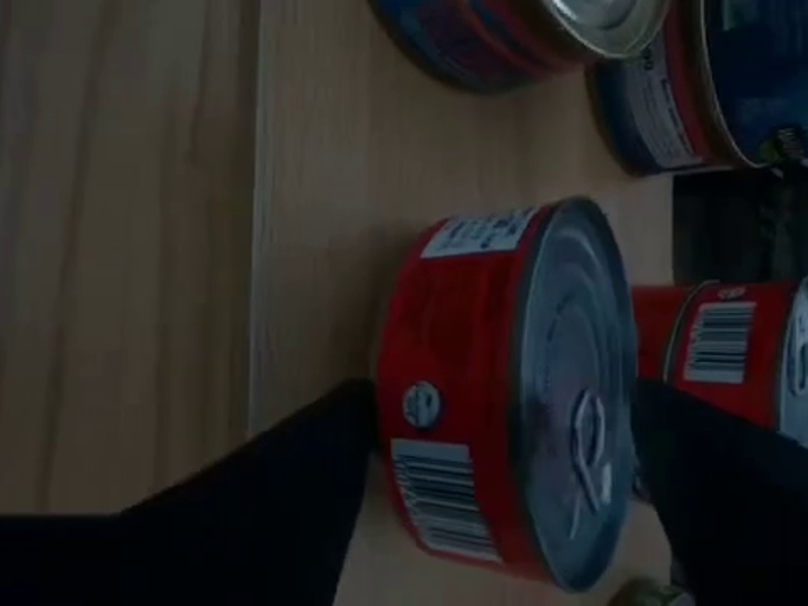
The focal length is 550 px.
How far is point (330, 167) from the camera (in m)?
0.130
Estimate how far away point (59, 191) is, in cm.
21.3
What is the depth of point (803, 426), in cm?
16.6
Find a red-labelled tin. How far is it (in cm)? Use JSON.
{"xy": [510, 396], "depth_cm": 9.6}
